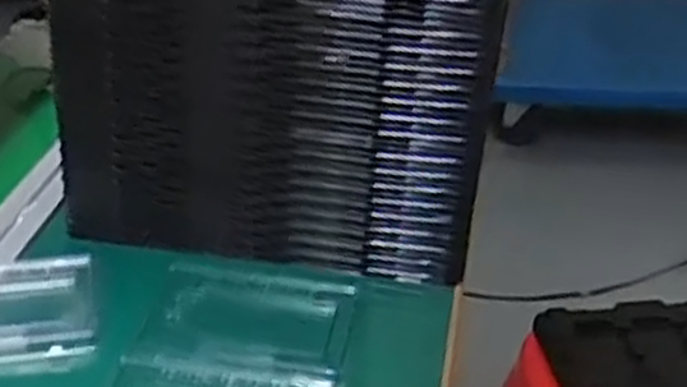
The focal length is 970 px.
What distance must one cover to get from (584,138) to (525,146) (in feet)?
0.45

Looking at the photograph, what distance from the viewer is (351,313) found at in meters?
0.60

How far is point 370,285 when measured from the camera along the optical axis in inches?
25.04

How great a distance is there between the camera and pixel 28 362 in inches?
22.21

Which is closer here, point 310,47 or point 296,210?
point 310,47

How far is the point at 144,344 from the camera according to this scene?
0.57m

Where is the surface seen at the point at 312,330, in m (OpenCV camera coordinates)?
(-0.019, 0.084, 0.591)

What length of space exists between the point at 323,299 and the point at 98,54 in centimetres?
21.1

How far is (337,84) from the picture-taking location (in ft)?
1.91

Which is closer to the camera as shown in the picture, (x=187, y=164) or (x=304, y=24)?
(x=304, y=24)

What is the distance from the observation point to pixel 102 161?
645 mm

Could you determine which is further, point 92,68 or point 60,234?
point 60,234

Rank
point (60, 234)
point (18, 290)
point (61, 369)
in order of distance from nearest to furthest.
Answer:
point (61, 369)
point (18, 290)
point (60, 234)

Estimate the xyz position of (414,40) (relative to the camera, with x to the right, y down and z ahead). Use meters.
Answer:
(0.041, -0.088, 0.562)

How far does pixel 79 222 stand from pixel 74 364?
0.14 m

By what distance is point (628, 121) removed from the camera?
2.27 metres

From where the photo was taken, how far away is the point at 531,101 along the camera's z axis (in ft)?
7.00

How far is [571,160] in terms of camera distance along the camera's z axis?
2107 mm

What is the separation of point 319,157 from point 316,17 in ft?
0.30

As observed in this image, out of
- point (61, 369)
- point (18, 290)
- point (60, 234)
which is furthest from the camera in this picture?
point (60, 234)

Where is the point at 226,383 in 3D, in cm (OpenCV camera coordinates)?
(-6.7, 10.8, 54.7)

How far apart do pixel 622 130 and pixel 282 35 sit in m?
1.82

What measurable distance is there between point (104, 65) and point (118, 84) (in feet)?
0.05
